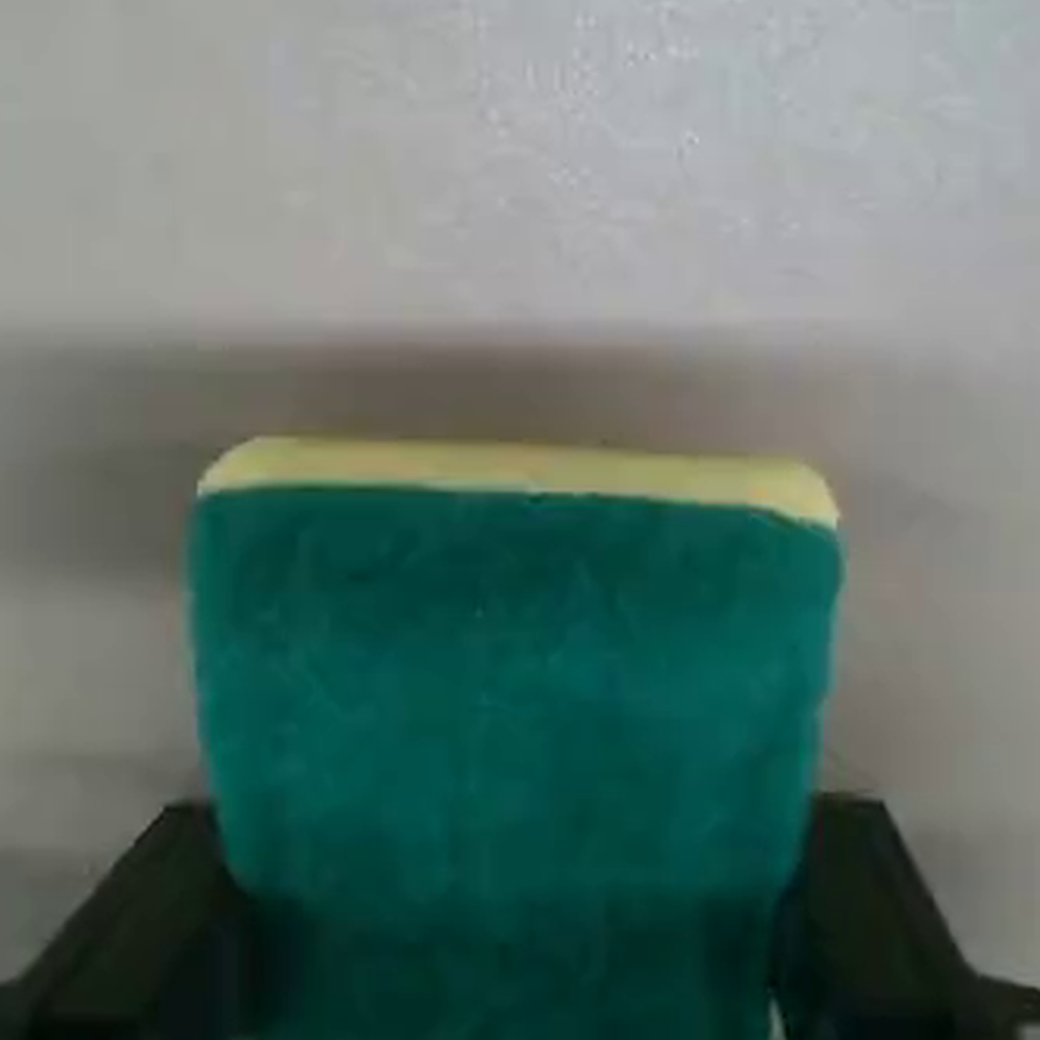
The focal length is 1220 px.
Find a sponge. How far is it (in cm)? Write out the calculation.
Pixel: (512, 678)
Edges: (220, 816), (803, 816)
Size in pixels = 803 - 220 = 583 px
True size ≈ 6.0 cm
Depth = focal length × true size / size in pixels = 1220 × 6.0 / 583 = 12.6 cm
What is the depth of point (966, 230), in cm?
14.4
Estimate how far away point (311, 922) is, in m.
0.124
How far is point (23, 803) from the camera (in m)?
0.152
